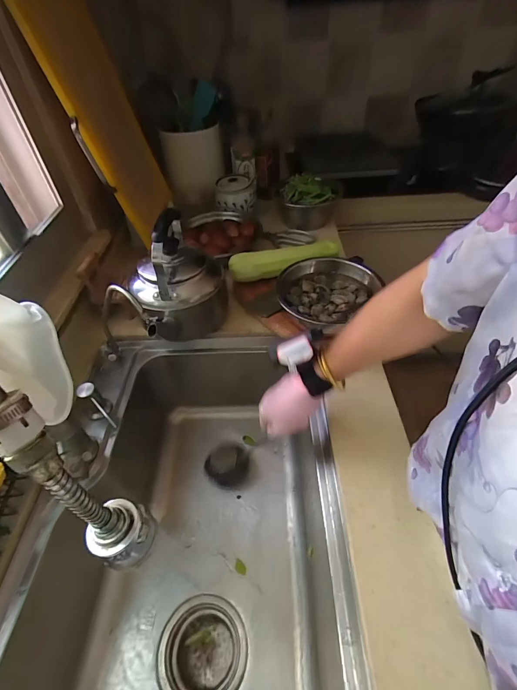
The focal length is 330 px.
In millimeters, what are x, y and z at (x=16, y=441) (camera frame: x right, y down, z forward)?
(-136, 54, 186)

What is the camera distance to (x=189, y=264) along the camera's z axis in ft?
2.04

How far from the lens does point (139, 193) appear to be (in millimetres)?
1000

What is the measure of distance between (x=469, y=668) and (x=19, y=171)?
1055 mm

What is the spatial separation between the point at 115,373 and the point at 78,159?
475 millimetres

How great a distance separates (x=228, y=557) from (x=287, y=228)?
32.54 inches

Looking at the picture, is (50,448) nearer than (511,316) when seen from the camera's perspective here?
Yes

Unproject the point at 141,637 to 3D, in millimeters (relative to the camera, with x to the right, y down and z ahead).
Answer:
(-187, 467, 527)

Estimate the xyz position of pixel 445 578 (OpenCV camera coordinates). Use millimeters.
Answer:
(210, 261, 370)

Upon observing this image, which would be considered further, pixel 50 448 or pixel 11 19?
pixel 11 19

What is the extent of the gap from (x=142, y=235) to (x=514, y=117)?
1240 millimetres

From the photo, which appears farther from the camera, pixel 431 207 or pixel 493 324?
pixel 431 207

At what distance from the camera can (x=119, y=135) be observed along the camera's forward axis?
35.63 inches

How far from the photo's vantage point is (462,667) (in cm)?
32.3

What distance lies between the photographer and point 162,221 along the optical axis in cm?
53.8

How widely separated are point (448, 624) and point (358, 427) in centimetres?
23.3

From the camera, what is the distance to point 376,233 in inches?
43.86

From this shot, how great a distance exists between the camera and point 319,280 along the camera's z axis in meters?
0.69

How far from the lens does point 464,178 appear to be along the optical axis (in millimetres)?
1156

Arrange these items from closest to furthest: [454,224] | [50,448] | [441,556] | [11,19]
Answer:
1. [50,448]
2. [441,556]
3. [11,19]
4. [454,224]

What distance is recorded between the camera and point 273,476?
674mm

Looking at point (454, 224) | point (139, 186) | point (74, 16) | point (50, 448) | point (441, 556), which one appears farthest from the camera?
point (454, 224)

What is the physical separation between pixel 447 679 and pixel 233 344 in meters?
0.54
